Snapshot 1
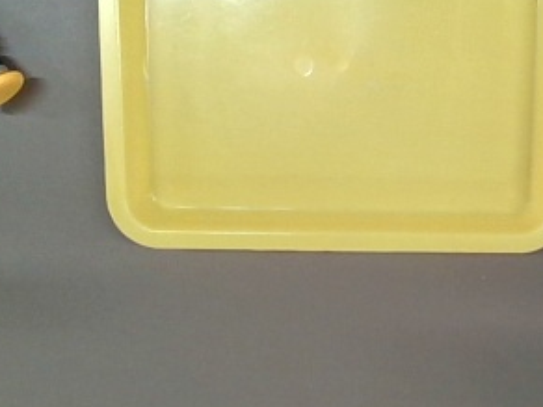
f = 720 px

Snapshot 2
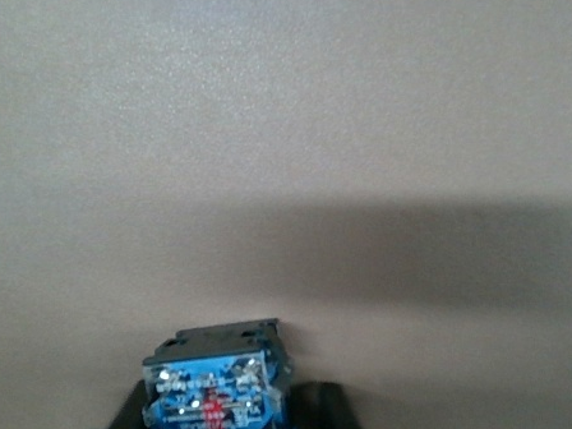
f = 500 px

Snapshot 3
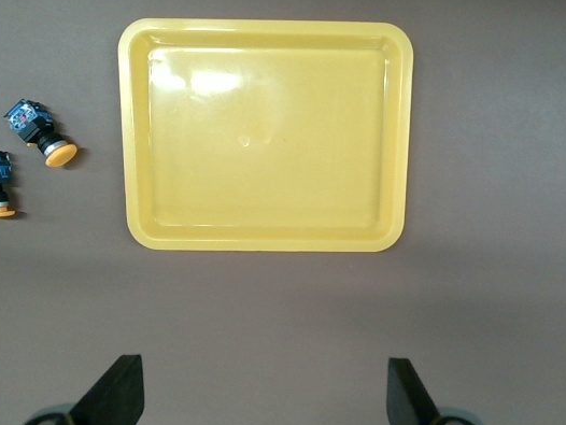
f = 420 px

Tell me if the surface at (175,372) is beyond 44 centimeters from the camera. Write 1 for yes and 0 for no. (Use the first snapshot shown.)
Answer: 1
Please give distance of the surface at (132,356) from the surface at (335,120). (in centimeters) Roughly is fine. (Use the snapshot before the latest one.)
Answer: 10 centimeters
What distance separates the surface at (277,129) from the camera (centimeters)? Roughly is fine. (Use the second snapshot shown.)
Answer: 14 centimeters
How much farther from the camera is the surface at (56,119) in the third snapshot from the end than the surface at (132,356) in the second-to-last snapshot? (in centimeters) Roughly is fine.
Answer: 41 centimeters
